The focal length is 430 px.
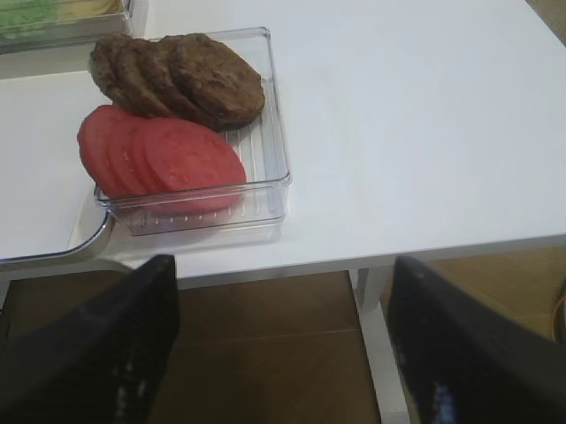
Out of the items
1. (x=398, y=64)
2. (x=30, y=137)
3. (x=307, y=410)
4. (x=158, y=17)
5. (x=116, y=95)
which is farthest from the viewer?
(x=307, y=410)

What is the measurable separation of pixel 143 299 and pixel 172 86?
0.277 metres

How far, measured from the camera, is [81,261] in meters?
0.312

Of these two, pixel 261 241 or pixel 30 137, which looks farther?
pixel 30 137

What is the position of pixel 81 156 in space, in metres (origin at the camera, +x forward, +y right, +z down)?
(0.292, -0.137, -0.028)

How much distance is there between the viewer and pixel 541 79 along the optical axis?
414mm

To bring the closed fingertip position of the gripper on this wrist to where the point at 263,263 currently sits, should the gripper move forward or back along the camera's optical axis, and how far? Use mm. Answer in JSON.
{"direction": "forward", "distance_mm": 186}

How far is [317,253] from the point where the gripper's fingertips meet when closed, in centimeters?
19.1

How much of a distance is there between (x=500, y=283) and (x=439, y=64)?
875 millimetres

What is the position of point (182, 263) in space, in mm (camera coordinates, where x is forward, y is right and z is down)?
(311, -74, 47)

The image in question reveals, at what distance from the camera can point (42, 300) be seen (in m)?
1.233

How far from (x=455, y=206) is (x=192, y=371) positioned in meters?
0.922

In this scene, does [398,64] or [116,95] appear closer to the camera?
[116,95]

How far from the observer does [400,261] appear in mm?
113

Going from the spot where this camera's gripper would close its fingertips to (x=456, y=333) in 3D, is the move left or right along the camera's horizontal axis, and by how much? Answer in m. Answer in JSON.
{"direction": "right", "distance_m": 0.032}

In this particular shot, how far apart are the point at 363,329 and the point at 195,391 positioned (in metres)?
0.435

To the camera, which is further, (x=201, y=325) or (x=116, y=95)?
(x=201, y=325)

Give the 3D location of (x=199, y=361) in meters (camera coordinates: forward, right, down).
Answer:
(1.083, -0.214, 0.407)

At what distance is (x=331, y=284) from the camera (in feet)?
3.863

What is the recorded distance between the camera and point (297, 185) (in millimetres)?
351

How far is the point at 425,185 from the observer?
344mm

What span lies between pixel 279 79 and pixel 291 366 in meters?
0.817

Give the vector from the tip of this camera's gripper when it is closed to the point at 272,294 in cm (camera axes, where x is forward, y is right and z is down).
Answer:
(105.5, -3.4, 23.7)

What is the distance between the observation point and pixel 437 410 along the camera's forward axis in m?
0.090

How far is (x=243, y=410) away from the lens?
1007mm

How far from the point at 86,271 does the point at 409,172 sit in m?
0.265

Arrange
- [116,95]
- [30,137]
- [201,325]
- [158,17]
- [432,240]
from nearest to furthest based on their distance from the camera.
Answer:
1. [432,240]
2. [116,95]
3. [30,137]
4. [158,17]
5. [201,325]
